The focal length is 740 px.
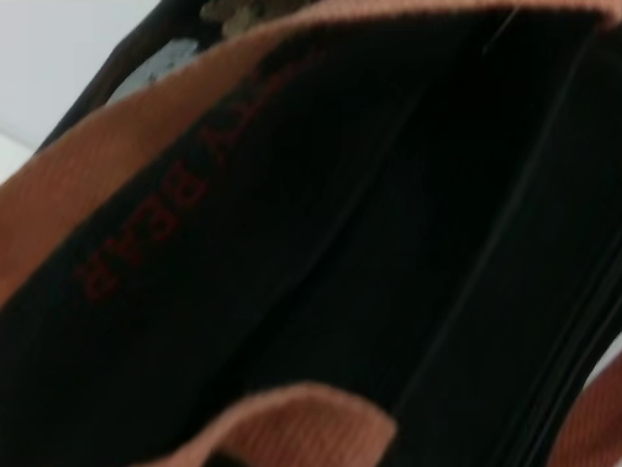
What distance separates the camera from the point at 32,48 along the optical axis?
0.719 metres

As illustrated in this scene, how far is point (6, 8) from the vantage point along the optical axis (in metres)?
0.709

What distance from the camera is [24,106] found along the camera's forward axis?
2.372 feet

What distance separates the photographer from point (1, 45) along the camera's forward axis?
0.715 metres
